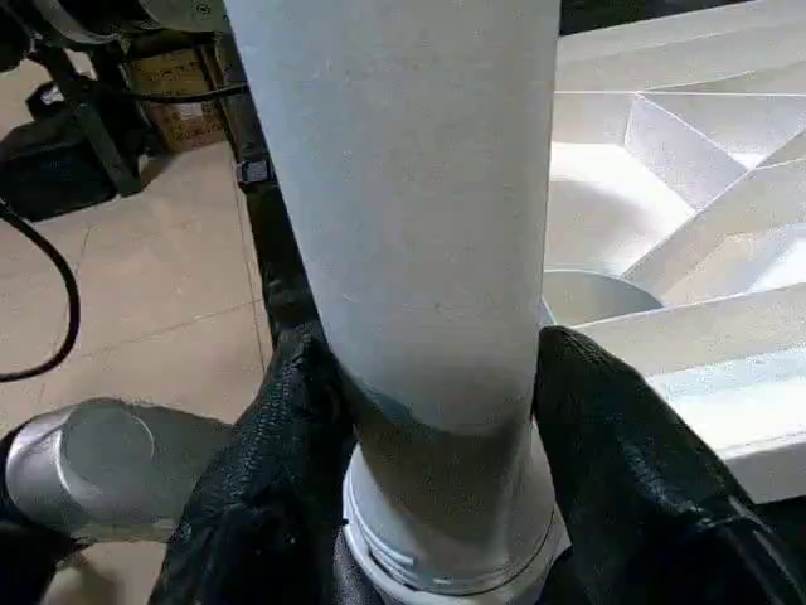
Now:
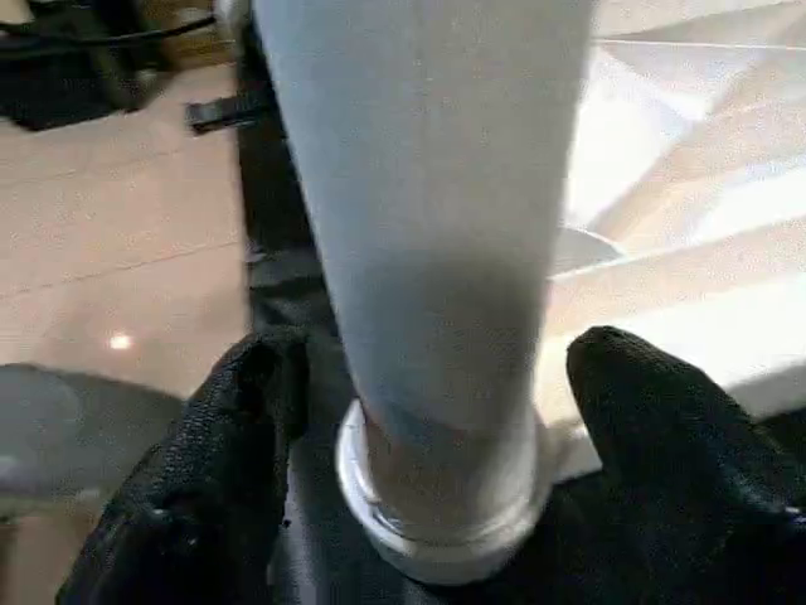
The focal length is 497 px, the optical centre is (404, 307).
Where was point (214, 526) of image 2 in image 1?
on the gripper
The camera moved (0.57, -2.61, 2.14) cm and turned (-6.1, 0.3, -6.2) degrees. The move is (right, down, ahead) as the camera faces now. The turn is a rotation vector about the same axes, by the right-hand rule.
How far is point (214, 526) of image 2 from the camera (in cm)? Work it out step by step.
Same point in image 1: it moves with the camera, so can't triangulate
Depth: about 6.1 cm
